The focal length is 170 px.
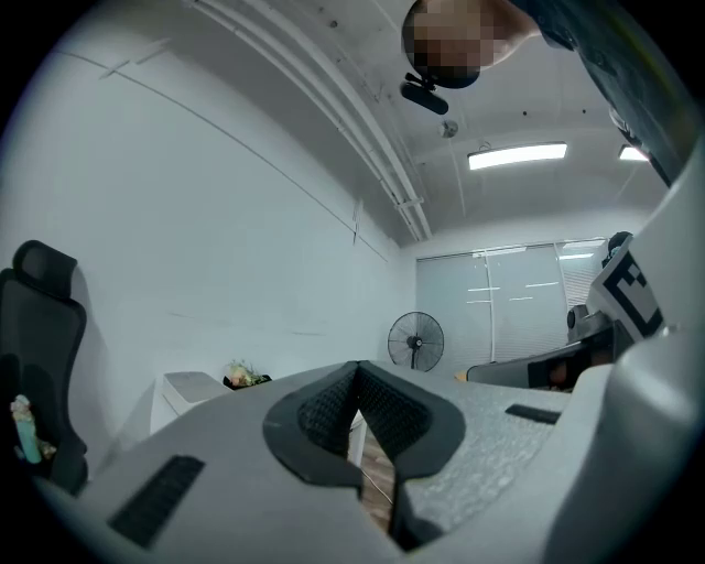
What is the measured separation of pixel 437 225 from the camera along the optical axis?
9.173ft

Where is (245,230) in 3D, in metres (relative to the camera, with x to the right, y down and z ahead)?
(-0.654, -0.299, 0.877)

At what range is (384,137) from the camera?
4.123 ft

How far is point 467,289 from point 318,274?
2.190m

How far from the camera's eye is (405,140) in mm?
2044

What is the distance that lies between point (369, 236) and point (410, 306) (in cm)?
131.8

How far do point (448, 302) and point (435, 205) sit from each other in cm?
192.8

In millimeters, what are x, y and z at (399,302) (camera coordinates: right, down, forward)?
(760, 371, 2706)

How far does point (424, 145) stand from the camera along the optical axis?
6.753 ft

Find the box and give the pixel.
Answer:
(192, 386)

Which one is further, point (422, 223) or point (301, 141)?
point (422, 223)

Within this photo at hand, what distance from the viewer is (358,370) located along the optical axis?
0.325 ft

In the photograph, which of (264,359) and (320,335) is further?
(320,335)

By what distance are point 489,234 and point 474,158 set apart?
144.3 cm

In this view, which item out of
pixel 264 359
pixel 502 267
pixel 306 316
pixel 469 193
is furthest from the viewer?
pixel 469 193

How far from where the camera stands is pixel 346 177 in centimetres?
183.5

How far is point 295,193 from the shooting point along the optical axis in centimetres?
120.8

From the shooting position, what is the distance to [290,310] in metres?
1.104
